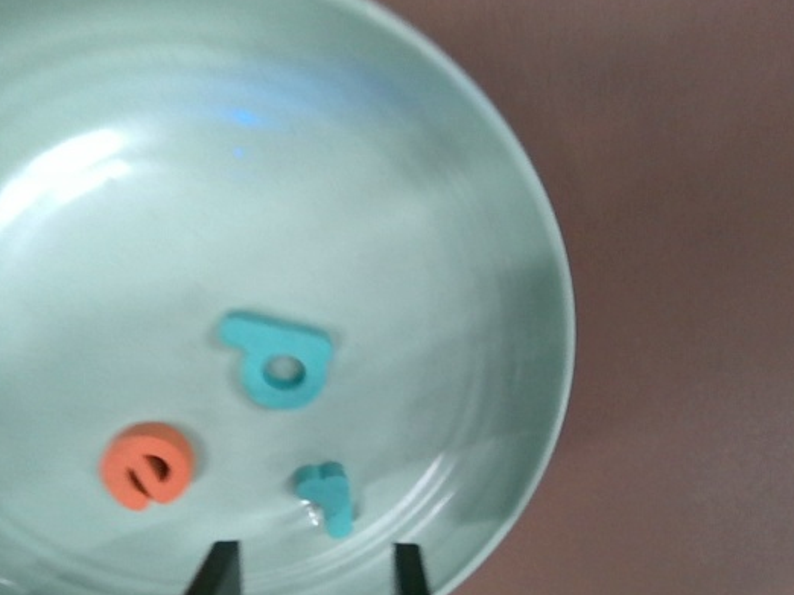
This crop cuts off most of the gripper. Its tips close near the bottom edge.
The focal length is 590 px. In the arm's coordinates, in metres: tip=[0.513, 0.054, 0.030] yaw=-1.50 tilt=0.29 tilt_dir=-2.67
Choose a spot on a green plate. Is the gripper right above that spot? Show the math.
Green plate: pixel (98, 225)
Where the gripper would land: (312, 511)
Gap right in the image: about -0.051 m
Gap up in the image: about 0.094 m
Image right, in the arm's axes = (cos(yaw), sin(yaw)) = (cos(-1.50), sin(-1.50)) = (0.071, -0.997)
Image up, in the arm's axes = (-sin(yaw), cos(yaw)) = (0.997, 0.071)
Move = gap right * image right + gap up * image up = -0.051 * (0.071, -0.997) + 0.094 * (0.997, 0.071) = (0.090, 0.058) m
New position = tip + move = (0.513, 0.054) + (0.090, 0.058) = (0.603, 0.112) m
Length of the move = sqrt(0.090^2 + 0.058^2) = 0.107 m
Lined up (within 0.02 m)? 0.107 >= 0.02, so no
